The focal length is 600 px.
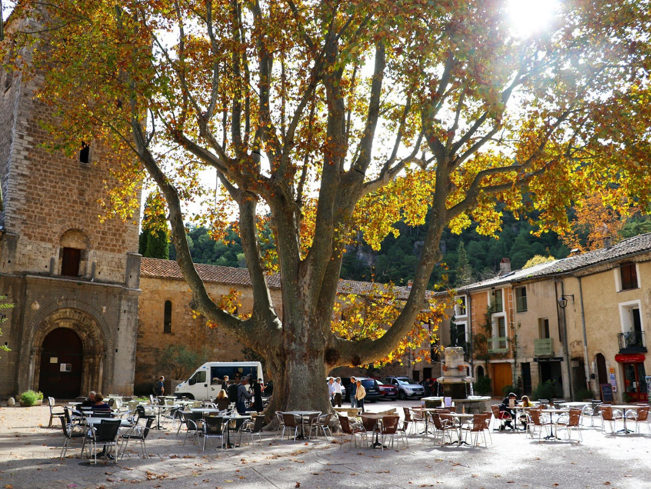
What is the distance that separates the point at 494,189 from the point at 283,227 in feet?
16.5

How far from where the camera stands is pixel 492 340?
3626cm

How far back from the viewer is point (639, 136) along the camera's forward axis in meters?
12.6

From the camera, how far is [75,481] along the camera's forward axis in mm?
7746

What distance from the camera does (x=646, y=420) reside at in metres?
14.2

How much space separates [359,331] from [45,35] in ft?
62.2

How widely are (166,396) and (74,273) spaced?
10.4 meters

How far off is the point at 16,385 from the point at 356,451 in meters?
17.6

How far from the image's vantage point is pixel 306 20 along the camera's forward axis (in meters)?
12.8

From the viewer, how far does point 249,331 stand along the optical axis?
1396 cm

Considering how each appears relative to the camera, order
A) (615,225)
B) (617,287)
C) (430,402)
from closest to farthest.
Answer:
(430,402)
(617,287)
(615,225)

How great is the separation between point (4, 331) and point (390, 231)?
15.5m

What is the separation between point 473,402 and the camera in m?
17.2

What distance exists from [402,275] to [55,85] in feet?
157

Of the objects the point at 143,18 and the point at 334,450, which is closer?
the point at 334,450

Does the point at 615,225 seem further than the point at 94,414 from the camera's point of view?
Yes

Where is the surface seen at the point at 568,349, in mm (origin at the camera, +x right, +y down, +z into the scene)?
(12443, 5361, 30857)

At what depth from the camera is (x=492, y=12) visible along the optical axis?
36.0 feet

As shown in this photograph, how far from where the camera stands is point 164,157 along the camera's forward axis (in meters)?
16.5

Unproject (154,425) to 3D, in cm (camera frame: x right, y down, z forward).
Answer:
(-481, 508, 1680)

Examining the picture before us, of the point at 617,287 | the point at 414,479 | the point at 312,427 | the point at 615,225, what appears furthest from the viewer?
the point at 615,225

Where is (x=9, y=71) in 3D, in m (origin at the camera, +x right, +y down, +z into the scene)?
(-7.13, -3.90, 13.41)

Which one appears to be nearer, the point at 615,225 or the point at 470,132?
the point at 470,132
